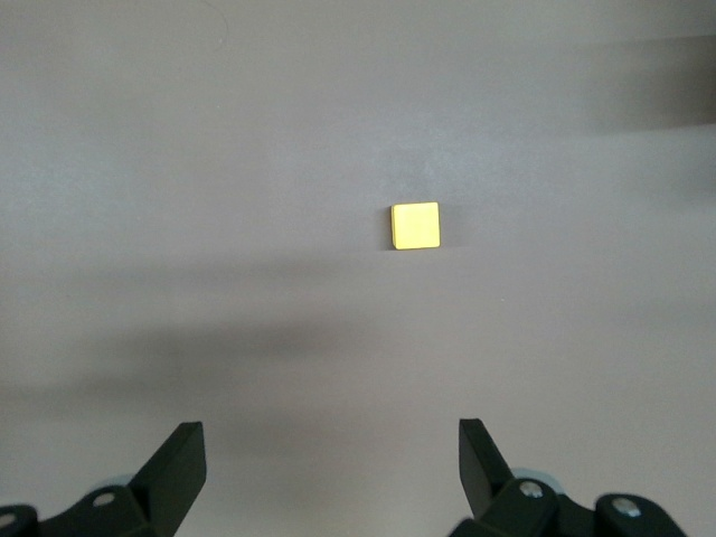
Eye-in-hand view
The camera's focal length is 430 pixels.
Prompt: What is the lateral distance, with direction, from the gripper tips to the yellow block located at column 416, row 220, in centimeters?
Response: My estimate is 7.6cm to the right.

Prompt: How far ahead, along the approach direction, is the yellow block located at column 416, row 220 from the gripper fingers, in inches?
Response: Something like 12.9in.

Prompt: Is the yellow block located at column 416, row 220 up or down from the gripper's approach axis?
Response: It's up.

